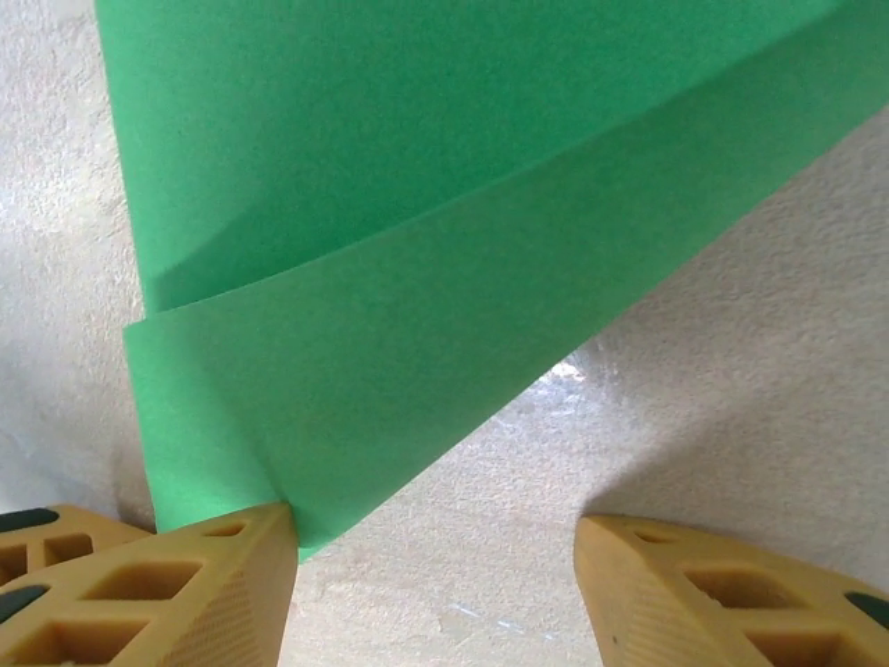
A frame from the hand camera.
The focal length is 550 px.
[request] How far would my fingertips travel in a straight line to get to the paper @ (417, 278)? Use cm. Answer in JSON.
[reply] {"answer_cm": 5}
